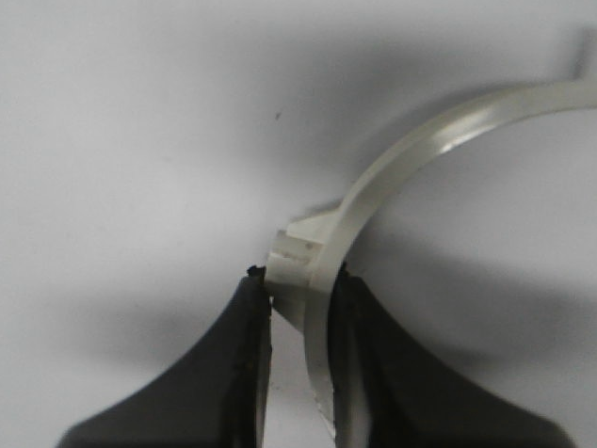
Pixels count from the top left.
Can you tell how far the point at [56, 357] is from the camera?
5.7 in
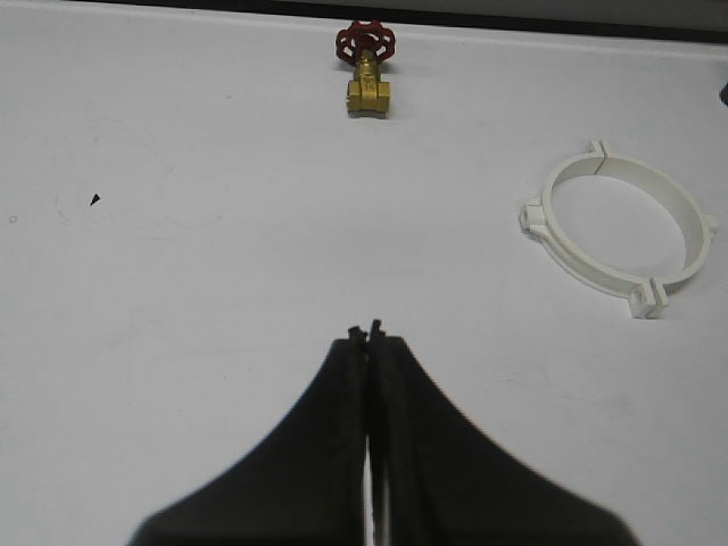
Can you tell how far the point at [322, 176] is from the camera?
16.8 in
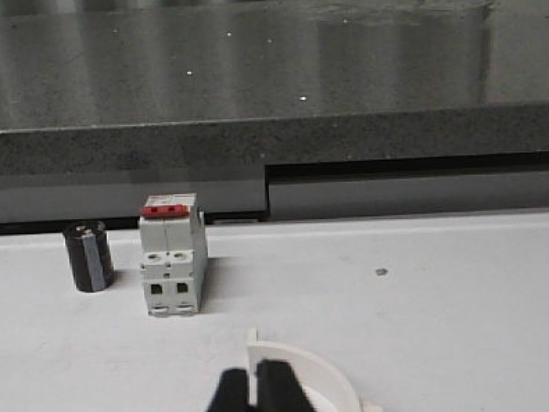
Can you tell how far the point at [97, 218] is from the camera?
23.3 in
